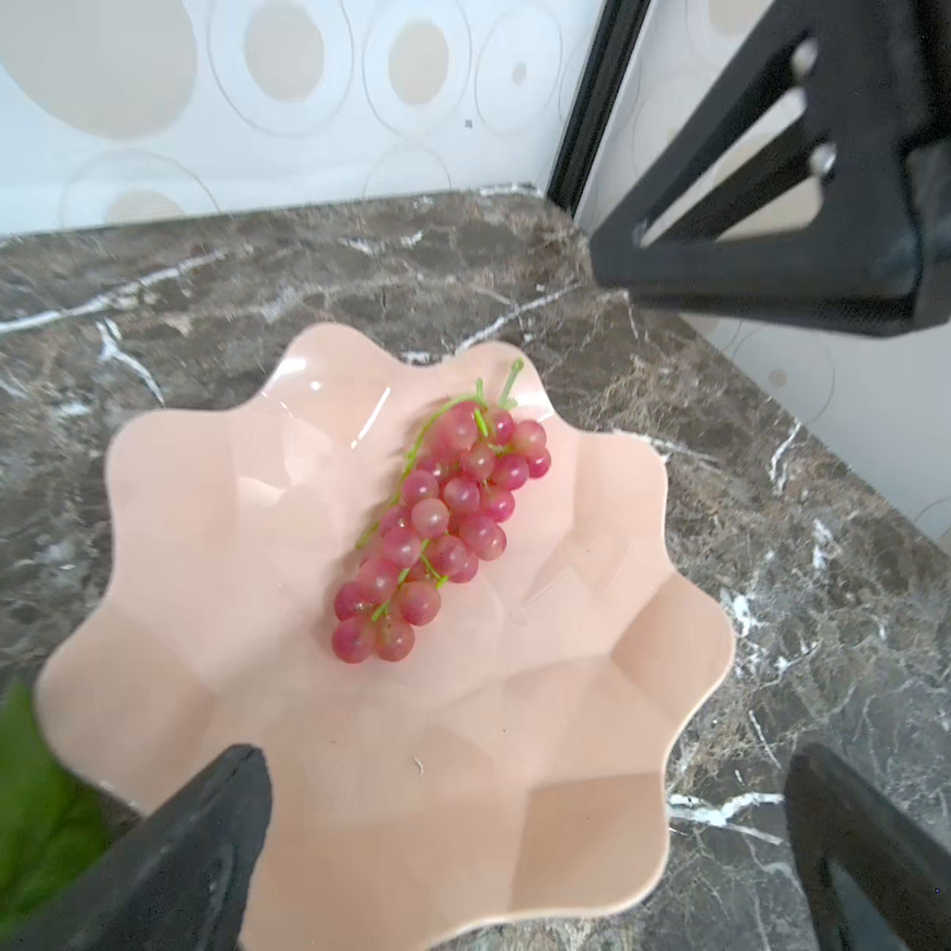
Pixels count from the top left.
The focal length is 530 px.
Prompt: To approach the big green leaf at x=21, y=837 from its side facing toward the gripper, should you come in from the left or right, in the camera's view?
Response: Right

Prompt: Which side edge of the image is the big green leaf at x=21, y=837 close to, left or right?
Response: Left

